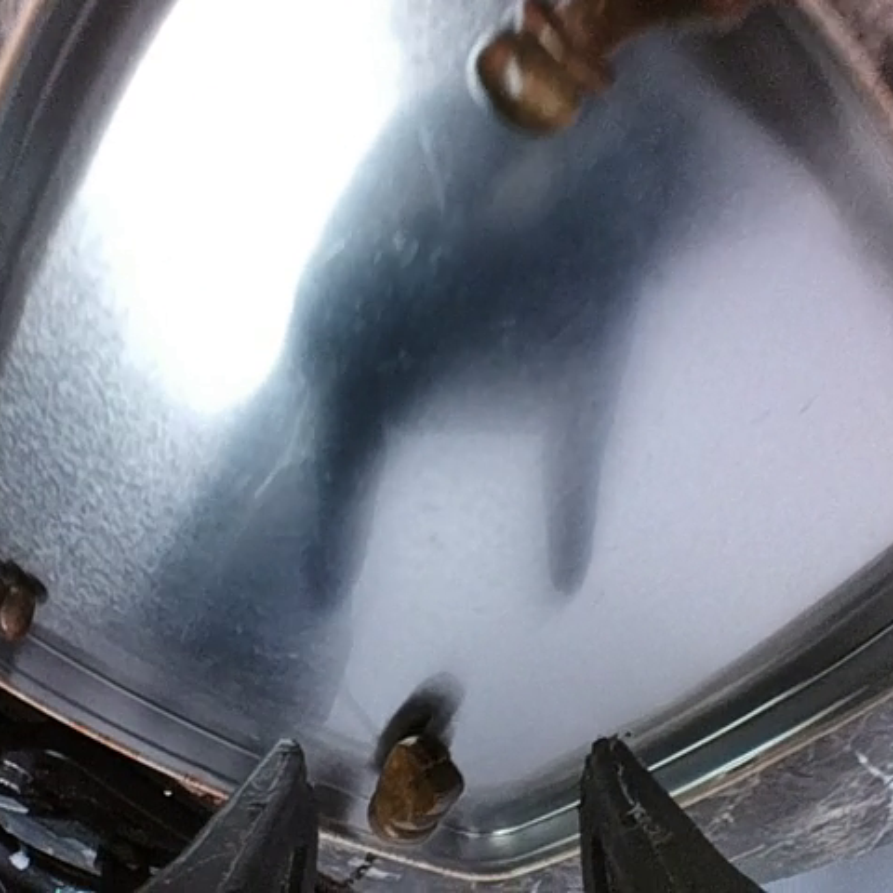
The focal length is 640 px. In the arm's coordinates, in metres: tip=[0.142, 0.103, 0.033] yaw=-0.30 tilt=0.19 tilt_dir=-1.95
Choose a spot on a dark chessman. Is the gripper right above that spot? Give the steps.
Dark chessman: at (412, 793)
Spot straight below the gripper: (449, 655)
Error right in the picture ~ -0.007 m
Error up in the picture ~ -0.031 m
Picture right, in the arm's axes = (cos(yaw), sin(yaw)) = (cos(-0.30), sin(-0.30)) = (0.955, -0.296)
Picture up, in the arm's axes = (-sin(yaw), cos(yaw)) = (0.296, 0.955)
Move = error right * picture right + error up * picture up = -0.007 * (0.955, -0.296) + (-0.031) * (0.296, 0.955) = (-0.016, -0.028) m
Target = tip + move = (0.142, 0.103) + (-0.016, -0.028) = (0.126, 0.075) m
Distance to move = sqrt((-0.016)**2 + (-0.028)**2) = 0.032 m
Lined up (within 0.02 m)? 0.032 >= 0.02, so no
